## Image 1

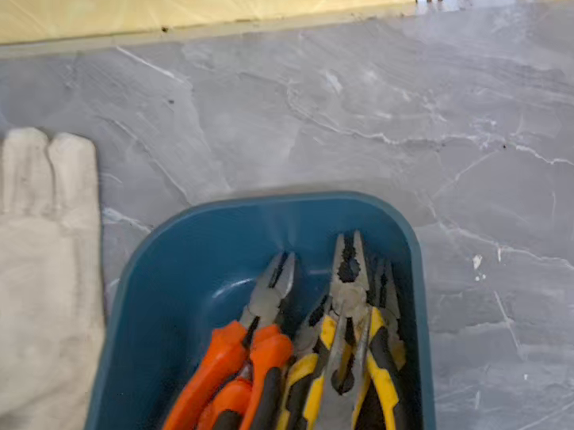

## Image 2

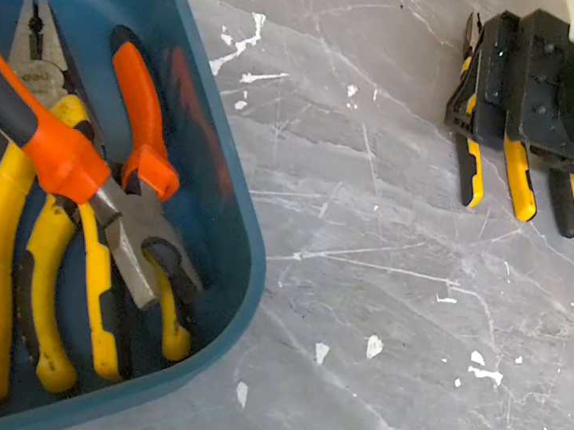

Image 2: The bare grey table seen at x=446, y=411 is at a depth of 0.281 meters.
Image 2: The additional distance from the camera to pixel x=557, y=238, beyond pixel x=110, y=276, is 0.099 meters.
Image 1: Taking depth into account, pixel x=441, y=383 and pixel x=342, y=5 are 0.371 meters apart.
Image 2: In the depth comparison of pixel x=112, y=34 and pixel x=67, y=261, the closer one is pixel x=67, y=261.
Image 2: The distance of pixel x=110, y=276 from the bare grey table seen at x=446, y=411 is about 0.175 meters.
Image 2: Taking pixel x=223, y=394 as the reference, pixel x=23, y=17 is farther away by 0.045 meters.
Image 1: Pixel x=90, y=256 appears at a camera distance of 0.429 meters.
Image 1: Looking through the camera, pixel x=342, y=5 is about 0.548 meters away.
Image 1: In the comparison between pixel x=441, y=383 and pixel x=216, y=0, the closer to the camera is pixel x=441, y=383.
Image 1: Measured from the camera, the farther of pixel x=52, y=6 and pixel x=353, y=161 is pixel x=52, y=6.
